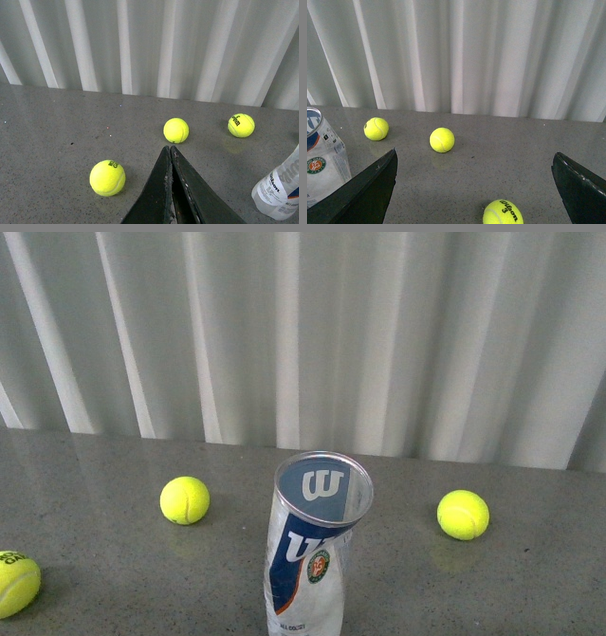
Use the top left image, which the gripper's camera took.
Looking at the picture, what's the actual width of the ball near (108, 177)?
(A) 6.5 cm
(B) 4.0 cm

A

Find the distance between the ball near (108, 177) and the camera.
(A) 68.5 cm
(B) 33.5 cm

B

